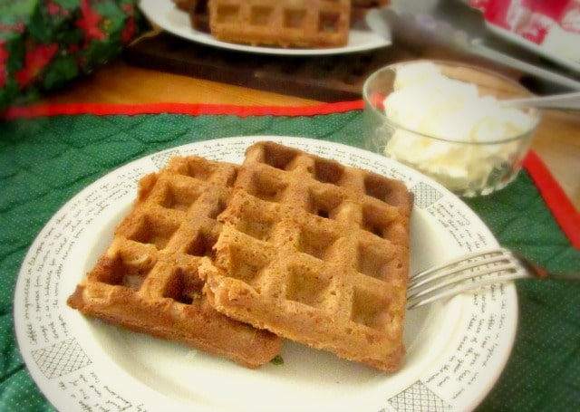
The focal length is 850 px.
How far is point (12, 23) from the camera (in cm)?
56.6
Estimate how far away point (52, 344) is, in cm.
40.6
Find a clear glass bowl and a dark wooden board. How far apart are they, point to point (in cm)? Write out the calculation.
Clear glass bowl: pixel (444, 148), depth: about 51.9 cm
Dark wooden board: pixel (265, 67), depth: about 66.3 cm
Offset across the image: about 13.5 cm
Depth offset = 66.3 - 51.9 = 14.4 cm
Total distance = sqrt(offset across the image^2 + depth offset^2) = sqrt(13.5^2 + 14.4^2) = 19.7 cm
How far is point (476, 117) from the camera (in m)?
0.528
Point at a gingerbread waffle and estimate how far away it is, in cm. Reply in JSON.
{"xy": [315, 254], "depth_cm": 45.2}
